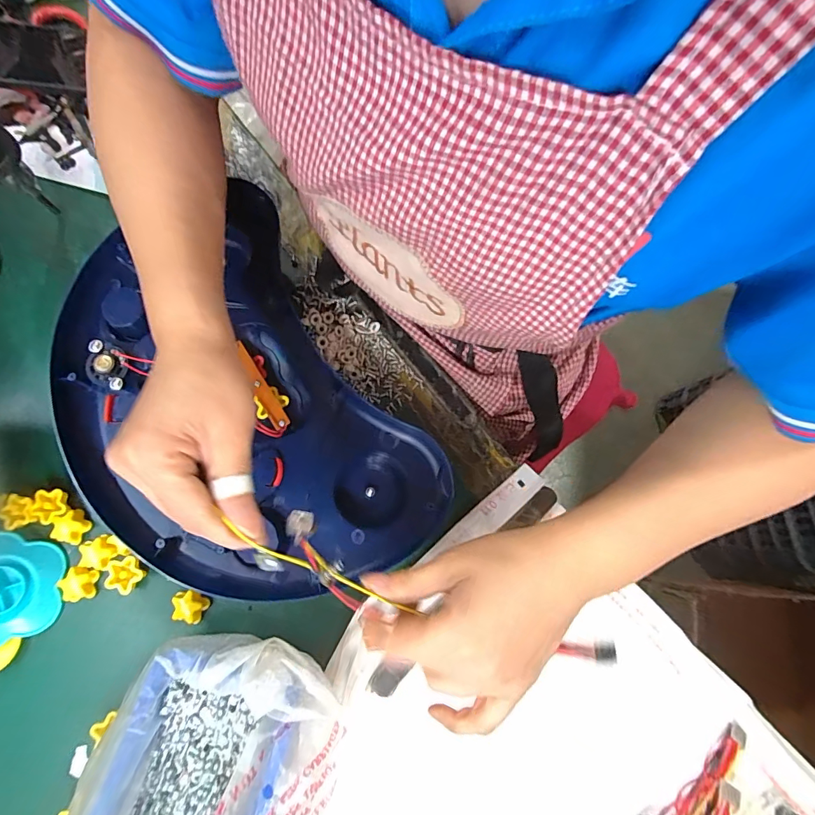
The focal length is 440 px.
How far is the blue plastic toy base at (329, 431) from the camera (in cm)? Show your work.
Edges: (115, 227), (354, 576)
Physical size: about 32.4 cm
Size in the image = sqrt((354 - 115)^2 + (576 - 227)^2) = 423 px
Distance = focal length * physical size / size in the image = 440 * 32.4 / 423 = 33.7 cm
